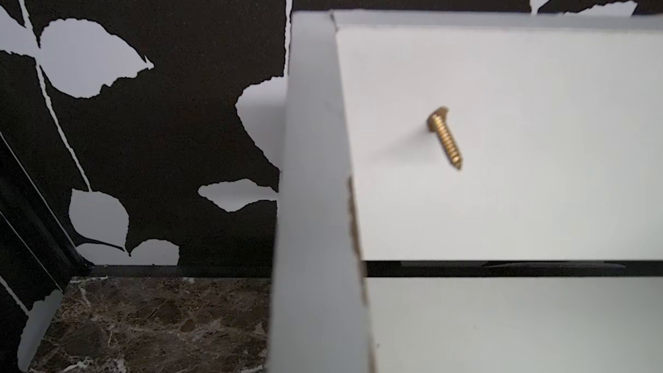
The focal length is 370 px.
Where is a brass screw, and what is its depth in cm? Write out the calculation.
Position in the image: (447, 138)
Edge pixels: (435, 110), (452, 166)
Size in pixels = √((452 − 435)² + (166 − 110)²) = 59 px
Physical size ≈ 1.6 cm
Depth = focal length × physical size ÷ size in pixels = 370 × 1.6 ÷ 59 = 10.0 cm
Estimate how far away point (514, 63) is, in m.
0.097
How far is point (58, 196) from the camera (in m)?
0.436
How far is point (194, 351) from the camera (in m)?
0.422
